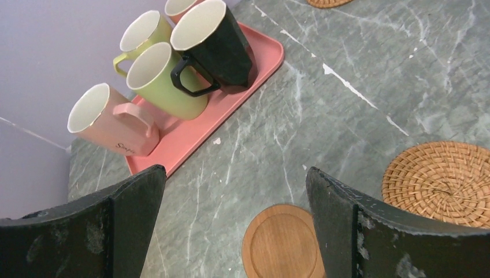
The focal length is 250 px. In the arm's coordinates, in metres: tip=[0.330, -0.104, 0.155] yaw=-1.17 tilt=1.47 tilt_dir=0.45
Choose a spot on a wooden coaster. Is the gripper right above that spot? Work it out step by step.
Wooden coaster: at (281, 255)
Going straight down, the gripper lands at: (299, 222)
Error right in the picture ~ -0.021 m
Error up in the picture ~ -0.029 m
Picture right, in the arm's axes = (cos(yaw), sin(yaw)) = (cos(-1.17), sin(-1.17)) = (0.390, -0.921)
Picture up, in the arm's axes = (-sin(yaw), cos(yaw)) = (0.921, 0.390)
Move = error right * picture right + error up * picture up = -0.021 * (0.390, -0.921) + (-0.029) * (0.921, 0.390) = (-0.035, 0.008) m
Goal = tip + move = (0.330, -0.104) + (-0.035, 0.008) = (0.295, -0.096) m
Distance to move = sqrt((-0.035)**2 + 0.008**2) = 0.036 m
Lined up (within 0.02 m)? 0.036 >= 0.02, so no
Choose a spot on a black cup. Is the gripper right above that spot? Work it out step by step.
Black cup: at (208, 40)
Going straight down, the gripper lands at: (299, 222)
Error right in the picture ~ -0.051 m
Error up in the picture ~ 0.184 m
Picture right, in the arm's axes = (cos(yaw), sin(yaw)) = (cos(-1.17), sin(-1.17)) = (0.390, -0.921)
Picture up, in the arm's axes = (-sin(yaw), cos(yaw)) = (0.921, 0.390)
Move = error right * picture right + error up * picture up = -0.051 * (0.390, -0.921) + 0.184 * (0.921, 0.390) = (0.150, 0.119) m
Goal = tip + move = (0.330, -0.104) + (0.150, 0.119) = (0.480, 0.015) m
Distance to move = sqrt(0.150**2 + 0.119**2) = 0.191 m
Lined up (within 0.02 m)? 0.191 >= 0.02, so no
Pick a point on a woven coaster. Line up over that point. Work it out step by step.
Woven coaster: at (436, 179)
Going straight down, the gripper lands at: (299, 222)
Error right in the picture ~ 0.125 m
Error up in the picture ~ 0.022 m
Picture right, in the arm's axes = (cos(yaw), sin(yaw)) = (cos(-1.17), sin(-1.17)) = (0.390, -0.921)
Picture up, in the arm's axes = (-sin(yaw), cos(yaw)) = (0.921, 0.390)
Move = error right * picture right + error up * picture up = 0.125 * (0.390, -0.921) + 0.022 * (0.921, 0.390) = (0.069, -0.107) m
Goal = tip + move = (0.330, -0.104) + (0.069, -0.107) = (0.399, -0.211) m
Distance to move = sqrt(0.069**2 + (-0.107)**2) = 0.127 m
Already lined up (within 0.02 m)? 0.127 >= 0.02, so no
